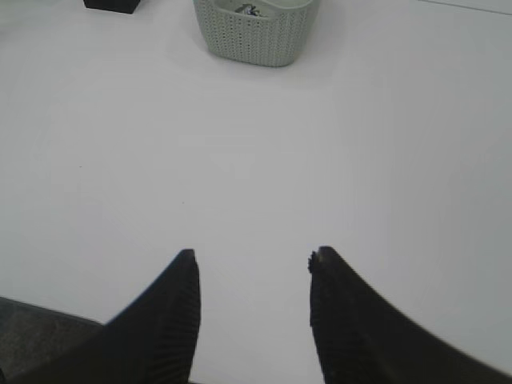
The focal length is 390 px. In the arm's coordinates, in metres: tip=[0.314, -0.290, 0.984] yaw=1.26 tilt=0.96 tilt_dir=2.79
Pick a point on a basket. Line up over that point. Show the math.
Basket: at (256, 36)
Where the gripper would land: (236, 351)
Offset right in the image: about 0.020 m
Offset up in the image: about 0.339 m
Image right, in the arm's axes = (cos(yaw), sin(yaw)) = (cos(1.26), sin(1.26)) = (0.306, 0.952)
Image up, in the arm's axes = (-sin(yaw), cos(yaw)) = (-0.952, 0.306)
Move = offset right * image right + offset up * image up = 0.020 * (0.306, 0.952) + 0.339 * (-0.952, 0.306) = (-0.317, 0.123) m
Goal = tip + move = (0.314, -0.290) + (-0.317, 0.123) = (-0.003, -0.167) m
Distance to move = sqrt((-0.317)^2 + 0.123^2) = 0.340 m
Lined up before the move (within 0.02 m)? 0.340 >= 0.02, so no
